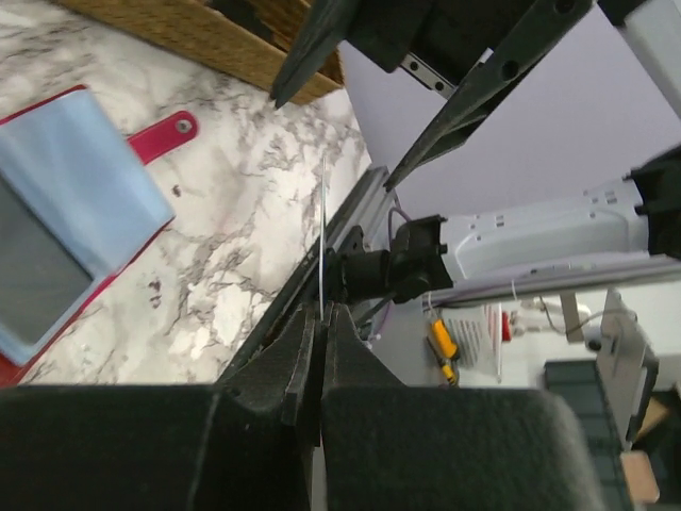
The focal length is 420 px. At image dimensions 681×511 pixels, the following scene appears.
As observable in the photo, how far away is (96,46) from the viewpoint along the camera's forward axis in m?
0.283

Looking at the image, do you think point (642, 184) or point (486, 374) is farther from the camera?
point (486, 374)

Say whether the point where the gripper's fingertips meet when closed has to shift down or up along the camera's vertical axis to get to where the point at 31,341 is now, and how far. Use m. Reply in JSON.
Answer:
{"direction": "down", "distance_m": 0.022}

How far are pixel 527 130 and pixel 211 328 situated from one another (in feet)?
1.946

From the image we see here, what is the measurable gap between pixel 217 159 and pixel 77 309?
0.189m

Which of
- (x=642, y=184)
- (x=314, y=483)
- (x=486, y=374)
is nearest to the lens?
(x=314, y=483)

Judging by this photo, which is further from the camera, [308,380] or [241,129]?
[241,129]

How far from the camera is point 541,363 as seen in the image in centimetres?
275.1

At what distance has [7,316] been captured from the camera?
0.661ft

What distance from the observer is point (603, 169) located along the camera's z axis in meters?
0.672

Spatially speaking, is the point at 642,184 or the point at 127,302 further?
the point at 642,184

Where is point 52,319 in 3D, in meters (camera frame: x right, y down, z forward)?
(-0.156, 0.032, 0.220)

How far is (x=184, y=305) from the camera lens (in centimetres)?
31.8

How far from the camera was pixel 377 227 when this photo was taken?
0.710 meters

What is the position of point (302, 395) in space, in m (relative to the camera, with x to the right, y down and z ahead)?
(-0.007, 0.023, 0.072)

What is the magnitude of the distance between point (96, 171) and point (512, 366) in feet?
9.733

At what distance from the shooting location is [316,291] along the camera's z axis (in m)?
0.496

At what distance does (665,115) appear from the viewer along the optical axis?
605 mm

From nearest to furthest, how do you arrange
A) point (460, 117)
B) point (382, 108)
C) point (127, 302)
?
point (460, 117)
point (127, 302)
point (382, 108)

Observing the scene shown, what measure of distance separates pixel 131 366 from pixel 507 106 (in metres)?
0.648

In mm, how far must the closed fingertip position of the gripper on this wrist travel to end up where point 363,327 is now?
445

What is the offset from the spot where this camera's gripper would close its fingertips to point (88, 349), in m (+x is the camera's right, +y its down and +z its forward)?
(-0.146, 0.034, 0.098)

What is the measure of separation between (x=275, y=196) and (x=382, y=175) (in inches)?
14.07

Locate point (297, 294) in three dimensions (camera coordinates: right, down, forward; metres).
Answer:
(-0.052, 0.037, 0.462)

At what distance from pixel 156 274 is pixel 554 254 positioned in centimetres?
37.8

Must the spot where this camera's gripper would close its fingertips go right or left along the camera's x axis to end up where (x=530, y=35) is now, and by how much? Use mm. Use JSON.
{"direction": "right", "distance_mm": 93}

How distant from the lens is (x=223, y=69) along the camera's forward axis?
1.276ft
